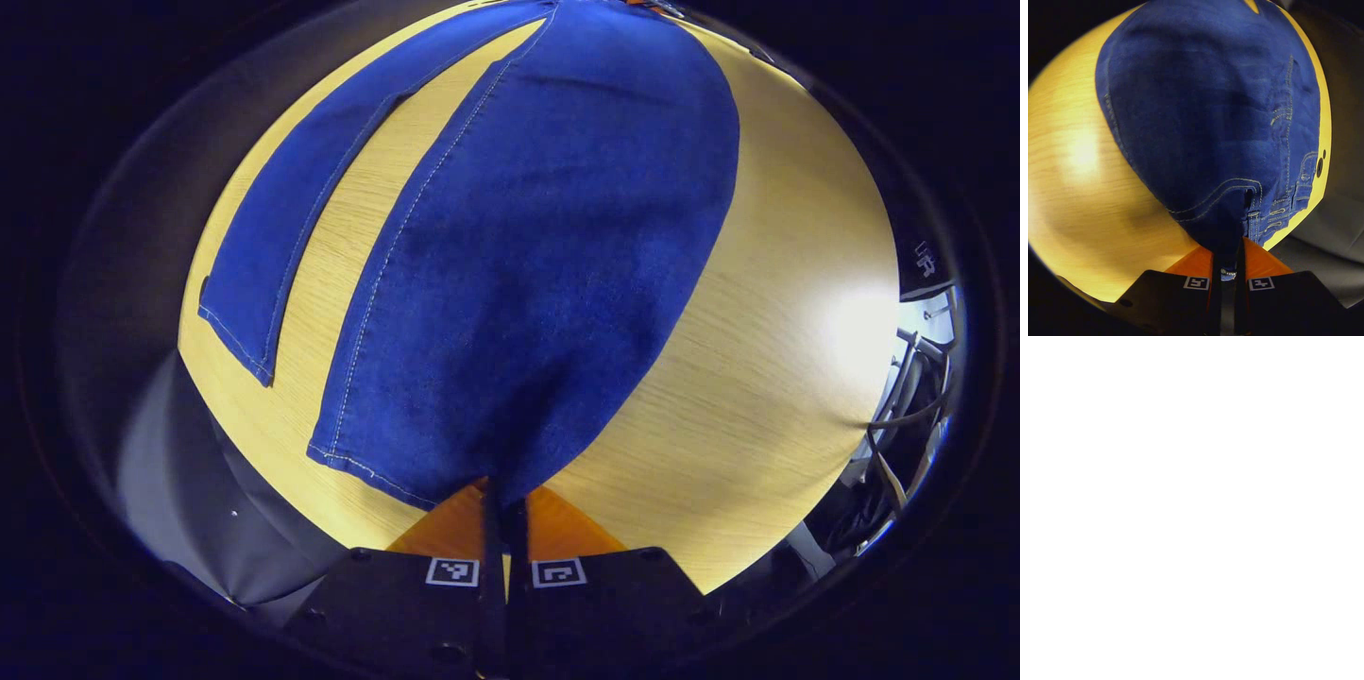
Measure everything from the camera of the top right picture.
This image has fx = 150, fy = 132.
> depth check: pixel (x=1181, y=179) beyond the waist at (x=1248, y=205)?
No.
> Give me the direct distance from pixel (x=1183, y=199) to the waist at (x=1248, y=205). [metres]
0.060 metres.
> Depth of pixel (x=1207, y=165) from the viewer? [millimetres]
93 millimetres.
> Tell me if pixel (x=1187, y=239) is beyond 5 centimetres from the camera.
Yes.
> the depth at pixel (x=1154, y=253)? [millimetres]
95 millimetres.
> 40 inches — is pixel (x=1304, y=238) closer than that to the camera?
Yes.
